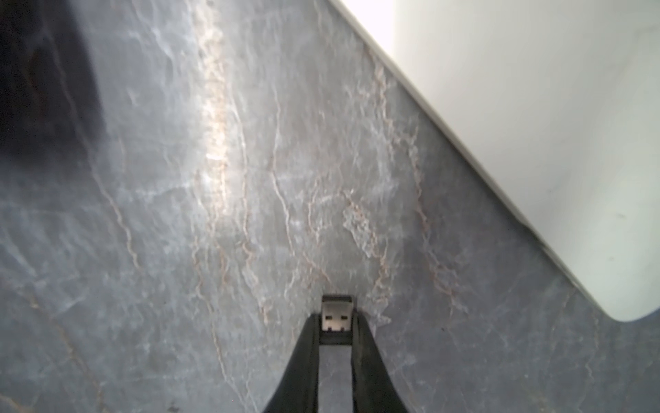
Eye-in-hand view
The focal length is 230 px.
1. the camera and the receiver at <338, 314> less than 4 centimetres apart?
No.
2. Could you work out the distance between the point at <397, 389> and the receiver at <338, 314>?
About 5.1 centimetres apart.
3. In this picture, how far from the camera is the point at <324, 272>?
Around 8.8 centimetres.
